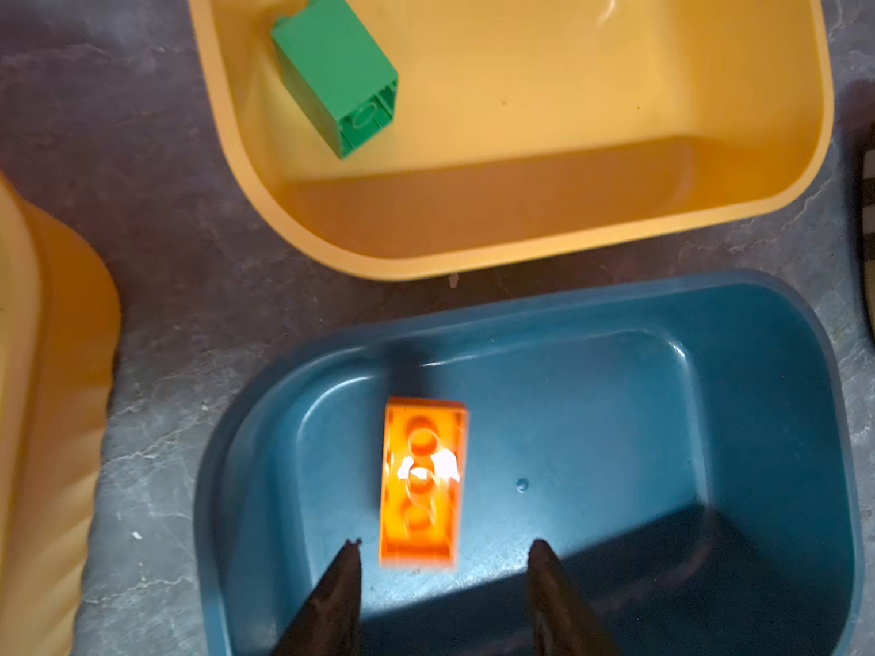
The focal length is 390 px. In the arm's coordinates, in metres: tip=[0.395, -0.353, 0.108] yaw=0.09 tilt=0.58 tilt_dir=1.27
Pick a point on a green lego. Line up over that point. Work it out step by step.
Green lego: pixel (339, 75)
Going straight down, the gripper lands at: (407, 484)
Gap right in the image ≈ -0.028 m
Gap up in the image ≈ 0.149 m
Image right, in the arm's axes = (cos(yaw), sin(yaw)) = (cos(0.09), sin(0.09)) = (0.996, 0.090)
Image up, in the arm's axes = (-sin(yaw), cos(yaw)) = (-0.090, 0.996)
Move = gap right × image right + gap up × image up = -0.028 × (0.996, 0.090) + 0.149 × (-0.090, 0.996) = (-0.041, 0.146) m
New position = tip + move = (0.395, -0.353) + (-0.041, 0.146) = (0.354, -0.207) m
Distance to move = √((-0.041)² + 0.146²) = 0.152 m
Lined up before the move (within 0.02 m)? 0.152 ≥ 0.02, so no
